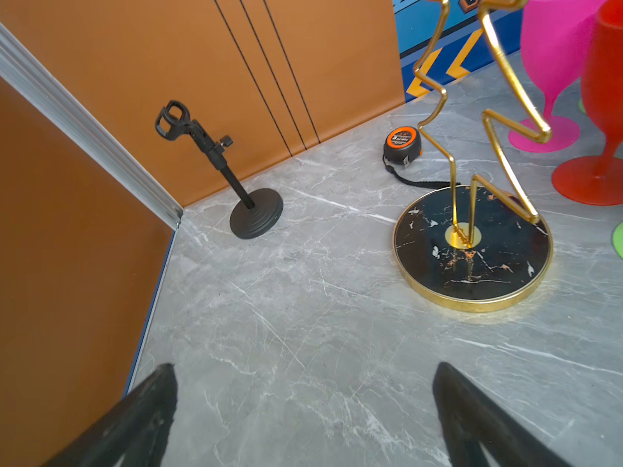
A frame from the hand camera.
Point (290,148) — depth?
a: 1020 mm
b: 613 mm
b
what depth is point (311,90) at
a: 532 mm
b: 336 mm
a
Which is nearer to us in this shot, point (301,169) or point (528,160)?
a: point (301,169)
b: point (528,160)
b
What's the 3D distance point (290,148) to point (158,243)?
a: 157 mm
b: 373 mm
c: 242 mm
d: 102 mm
b
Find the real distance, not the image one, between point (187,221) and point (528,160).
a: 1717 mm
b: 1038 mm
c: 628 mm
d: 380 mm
c
